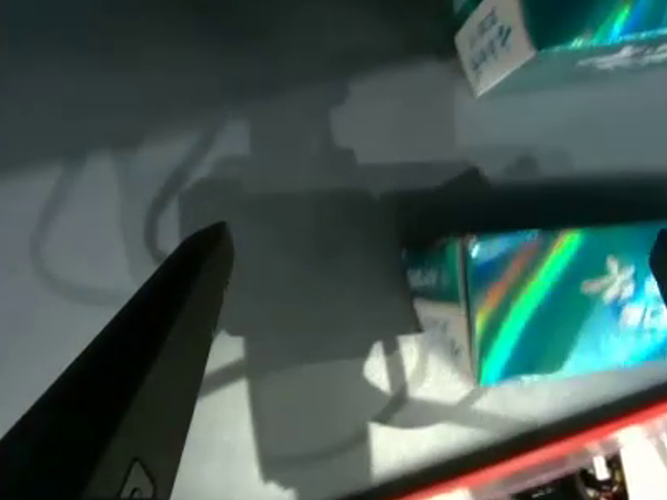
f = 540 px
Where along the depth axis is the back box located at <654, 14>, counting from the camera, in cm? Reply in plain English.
The back box located at <654, 14> has a depth from the camera of 13.2 cm.
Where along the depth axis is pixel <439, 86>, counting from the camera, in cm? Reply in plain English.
Pixel <439, 86> has a depth from the camera of 18.0 cm.
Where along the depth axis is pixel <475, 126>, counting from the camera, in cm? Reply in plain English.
Pixel <475, 126> has a depth from the camera of 18.1 cm.
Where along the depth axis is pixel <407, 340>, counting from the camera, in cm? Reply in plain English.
Pixel <407, 340> has a depth from the camera of 18.5 cm.
